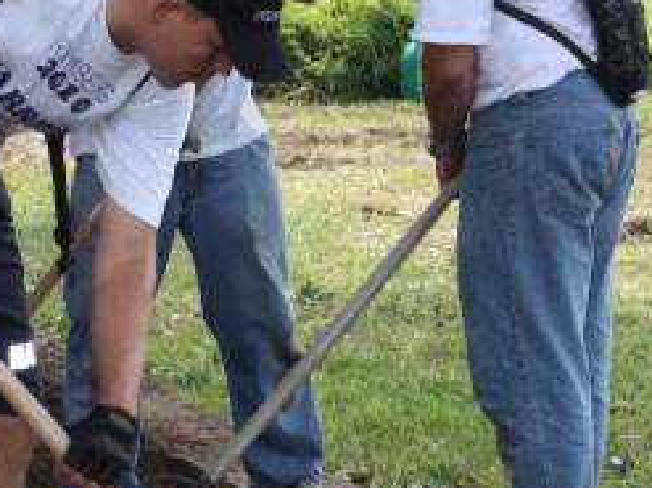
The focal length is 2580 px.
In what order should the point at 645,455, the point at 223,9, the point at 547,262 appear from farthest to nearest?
the point at 645,455, the point at 547,262, the point at 223,9

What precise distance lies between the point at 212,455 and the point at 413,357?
5.65 feet

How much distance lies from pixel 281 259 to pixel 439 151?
91 cm

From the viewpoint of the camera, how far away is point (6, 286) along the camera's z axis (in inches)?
193

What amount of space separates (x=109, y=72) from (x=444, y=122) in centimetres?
117

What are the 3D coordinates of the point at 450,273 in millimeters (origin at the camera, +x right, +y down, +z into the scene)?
(514, 120, 10703)

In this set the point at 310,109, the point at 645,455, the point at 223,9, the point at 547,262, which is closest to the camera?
the point at 223,9

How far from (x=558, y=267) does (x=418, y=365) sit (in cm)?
333

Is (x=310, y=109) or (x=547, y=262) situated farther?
(x=310, y=109)

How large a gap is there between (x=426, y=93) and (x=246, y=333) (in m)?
1.17

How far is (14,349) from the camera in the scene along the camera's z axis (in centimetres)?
495

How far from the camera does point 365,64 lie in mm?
17611

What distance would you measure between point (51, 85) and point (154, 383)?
383cm

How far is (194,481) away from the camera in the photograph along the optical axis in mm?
7008

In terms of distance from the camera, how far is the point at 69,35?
4.50 meters

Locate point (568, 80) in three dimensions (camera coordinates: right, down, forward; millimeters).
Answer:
(511, -344, 5422)

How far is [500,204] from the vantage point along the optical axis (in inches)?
213

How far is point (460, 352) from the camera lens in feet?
29.5

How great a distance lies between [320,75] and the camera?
57.9ft

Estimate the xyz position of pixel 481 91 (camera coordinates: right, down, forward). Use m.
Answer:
(0.33, -0.32, 5.46)

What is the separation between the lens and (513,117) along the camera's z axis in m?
5.41

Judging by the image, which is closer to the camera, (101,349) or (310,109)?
(101,349)

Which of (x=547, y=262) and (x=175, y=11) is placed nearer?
(x=175, y=11)
